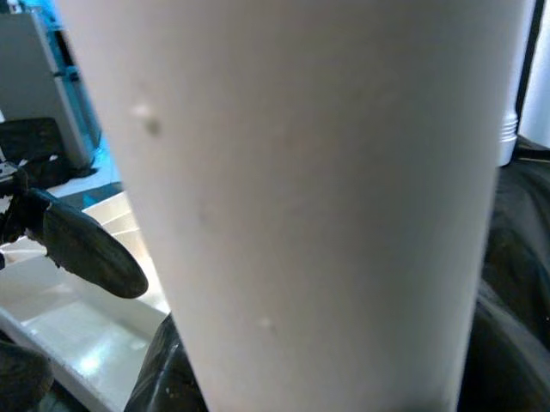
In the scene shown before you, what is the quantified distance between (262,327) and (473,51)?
44 mm

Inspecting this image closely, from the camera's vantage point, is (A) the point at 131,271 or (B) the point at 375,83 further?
(A) the point at 131,271

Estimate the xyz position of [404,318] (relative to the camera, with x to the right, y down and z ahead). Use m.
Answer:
(0.019, 0.017, 0.052)

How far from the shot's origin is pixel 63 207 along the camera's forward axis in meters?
0.174

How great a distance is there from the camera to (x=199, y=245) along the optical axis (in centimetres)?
4.7

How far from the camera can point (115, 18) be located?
3.9 cm

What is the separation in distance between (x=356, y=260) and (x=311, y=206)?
10 mm

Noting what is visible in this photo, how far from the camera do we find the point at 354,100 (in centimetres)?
3.8

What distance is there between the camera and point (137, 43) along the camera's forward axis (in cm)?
3.8

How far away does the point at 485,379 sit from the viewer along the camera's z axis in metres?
0.060

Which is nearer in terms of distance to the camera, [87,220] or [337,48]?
[337,48]

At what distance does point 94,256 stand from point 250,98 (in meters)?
0.153

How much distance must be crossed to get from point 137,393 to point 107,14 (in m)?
0.058

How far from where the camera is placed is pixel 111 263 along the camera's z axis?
159mm

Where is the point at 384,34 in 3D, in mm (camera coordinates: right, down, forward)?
(11, -17, 35)

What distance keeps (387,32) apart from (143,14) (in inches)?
1.02

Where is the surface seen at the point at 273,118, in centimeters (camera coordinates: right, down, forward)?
(0.0, -0.9, 3.8)

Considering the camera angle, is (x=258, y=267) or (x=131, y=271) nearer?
(x=258, y=267)

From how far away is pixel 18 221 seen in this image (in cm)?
17.8

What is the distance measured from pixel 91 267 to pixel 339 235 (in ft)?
0.499

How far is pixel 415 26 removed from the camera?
35 millimetres
